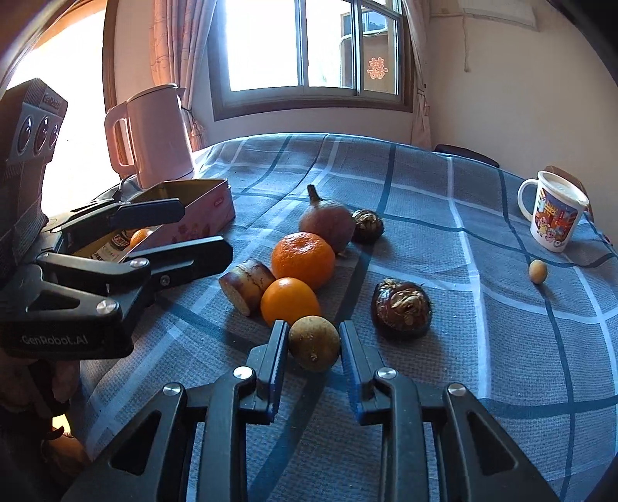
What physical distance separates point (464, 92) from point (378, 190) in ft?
7.774

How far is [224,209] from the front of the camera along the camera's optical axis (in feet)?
0.854

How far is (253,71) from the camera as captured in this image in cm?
99.9

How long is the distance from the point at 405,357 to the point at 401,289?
0.044 metres

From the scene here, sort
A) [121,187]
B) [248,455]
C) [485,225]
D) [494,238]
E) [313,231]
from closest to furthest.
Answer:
[248,455]
[313,231]
[494,238]
[485,225]
[121,187]

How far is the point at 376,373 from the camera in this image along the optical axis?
0.076 metres

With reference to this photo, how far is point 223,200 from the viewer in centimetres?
25.6

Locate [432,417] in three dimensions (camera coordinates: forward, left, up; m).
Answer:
(0.060, -0.041, -0.051)

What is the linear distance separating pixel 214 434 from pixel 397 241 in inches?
8.94

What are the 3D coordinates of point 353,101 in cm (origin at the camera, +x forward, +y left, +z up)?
(141.5, -30.7, 120.5)

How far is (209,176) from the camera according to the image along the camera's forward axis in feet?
1.347

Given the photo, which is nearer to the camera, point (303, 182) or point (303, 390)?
point (303, 390)

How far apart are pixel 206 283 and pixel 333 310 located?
108mm

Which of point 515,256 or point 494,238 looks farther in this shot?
point 494,238

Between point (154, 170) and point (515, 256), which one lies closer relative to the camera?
point (515, 256)

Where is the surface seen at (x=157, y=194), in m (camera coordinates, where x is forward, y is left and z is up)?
(0.299, 0.240, 0.111)

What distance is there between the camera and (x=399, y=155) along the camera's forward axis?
356 millimetres

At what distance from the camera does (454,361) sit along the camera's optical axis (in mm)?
124

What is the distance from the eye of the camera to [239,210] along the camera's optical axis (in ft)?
0.979

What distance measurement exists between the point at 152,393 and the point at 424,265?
0.776 feet

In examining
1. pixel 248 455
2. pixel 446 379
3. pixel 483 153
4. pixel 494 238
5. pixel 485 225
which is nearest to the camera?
pixel 248 455

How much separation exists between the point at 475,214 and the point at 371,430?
320mm

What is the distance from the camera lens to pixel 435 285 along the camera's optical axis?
178mm
